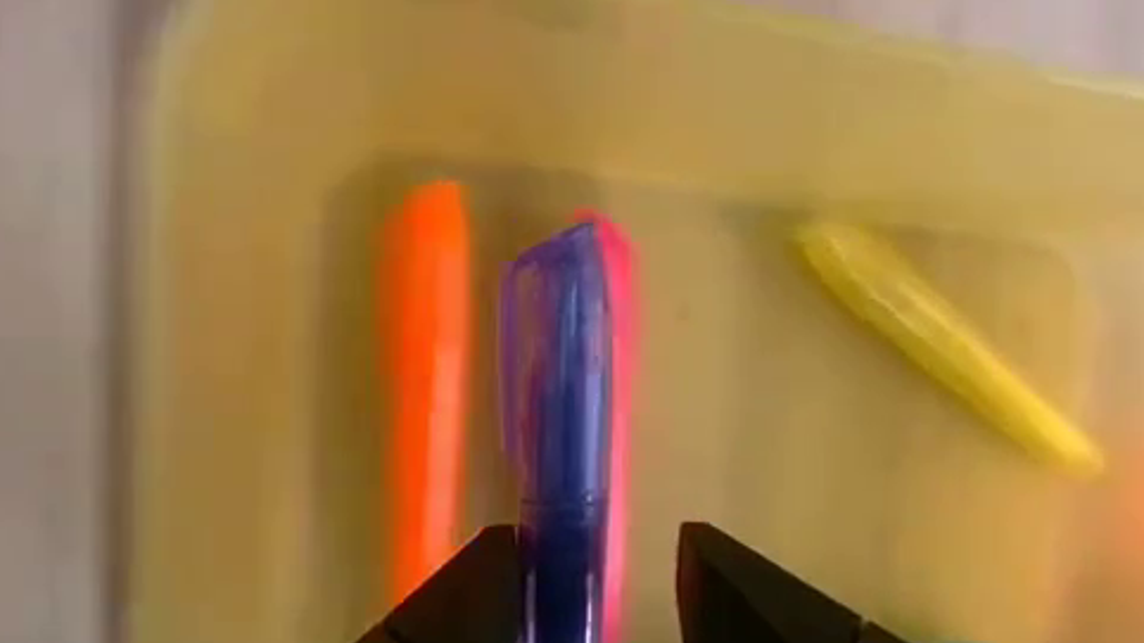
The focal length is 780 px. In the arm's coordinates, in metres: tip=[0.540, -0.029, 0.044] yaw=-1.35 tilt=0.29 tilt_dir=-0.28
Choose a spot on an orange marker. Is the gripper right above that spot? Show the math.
Orange marker: pixel (428, 352)
Going straight down, the gripper lands at: (593, 556)
Error right in the image ≈ -0.021 m
Error up in the image ≈ 0.028 m
Image right, in the arm's axes = (cos(yaw), sin(yaw)) = (cos(-1.35), sin(-1.35)) = (0.219, -0.976)
Image up, in the arm's axes = (-sin(yaw), cos(yaw)) = (0.976, 0.219)
Move = error right * image right + error up * image up = -0.021 * (0.219, -0.976) + 0.028 * (0.976, 0.219) = (0.023, 0.027) m
New position = tip + move = (0.540, -0.029) + (0.023, 0.027) = (0.563, -0.002) m
Length of the move = sqrt(0.023^2 + 0.027^2) = 0.035 m
Lined up (within 0.02 m)? 0.035 >= 0.02, so no
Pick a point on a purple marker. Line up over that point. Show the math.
Purple marker: pixel (558, 399)
Going straight down, the gripper lands at: (593, 556)
Error right in the image ≈ -0.004 m
Error up in the image ≈ 0.021 m
Image right, in the arm's axes = (cos(yaw), sin(yaw)) = (cos(-1.35), sin(-1.35)) = (0.219, -0.976)
Image up, in the arm's axes = (-sin(yaw), cos(yaw)) = (0.976, 0.219)
Move = error right * image right + error up * image up = -0.004 * (0.219, -0.976) + 0.021 * (0.976, 0.219) = (0.020, 0.009) m
New position = tip + move = (0.540, -0.029) + (0.020, 0.009) = (0.560, -0.020) m
Length of the move = sqrt(0.020^2 + 0.009^2) = 0.022 m
Lined up before the move (within 0.02 m)? 0.022 >= 0.02, so no
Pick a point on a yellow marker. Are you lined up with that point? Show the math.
Yellow marker: pixel (945, 352)
Going straight down, the gripper lands at: (593, 556)
Error right in the image ≈ 0.082 m
Error up in the image ≈ 0.029 m
Image right, in the arm's axes = (cos(yaw), sin(yaw)) = (cos(-1.35), sin(-1.35)) = (0.219, -0.976)
Image up, in the arm's axes = (-sin(yaw), cos(yaw)) = (0.976, 0.219)
Move = error right * image right + error up * image up = 0.082 * (0.219, -0.976) + 0.029 * (0.976, 0.219) = (0.046, -0.074) m
New position = tip + move = (0.540, -0.029) + (0.046, -0.074) = (0.586, -0.103) m
Length of the move = sqrt(0.046^2 + (-0.074)^2) = 0.087 m
Lined up (within 0.02 m)? 0.087 >= 0.02, so no
